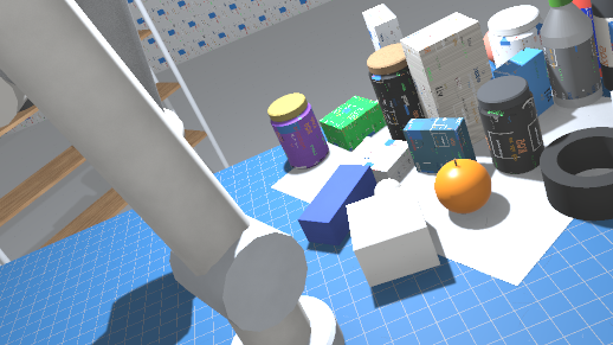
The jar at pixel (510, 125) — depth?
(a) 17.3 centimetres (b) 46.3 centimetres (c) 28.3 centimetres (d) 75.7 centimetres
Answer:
(d) 75.7 centimetres
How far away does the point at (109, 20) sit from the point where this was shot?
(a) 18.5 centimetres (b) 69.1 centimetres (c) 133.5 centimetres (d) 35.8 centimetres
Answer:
(b) 69.1 centimetres
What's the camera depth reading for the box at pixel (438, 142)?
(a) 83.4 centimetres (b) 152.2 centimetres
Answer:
(a) 83.4 centimetres
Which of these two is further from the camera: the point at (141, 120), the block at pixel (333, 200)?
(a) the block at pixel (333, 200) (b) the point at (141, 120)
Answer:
(a) the block at pixel (333, 200)
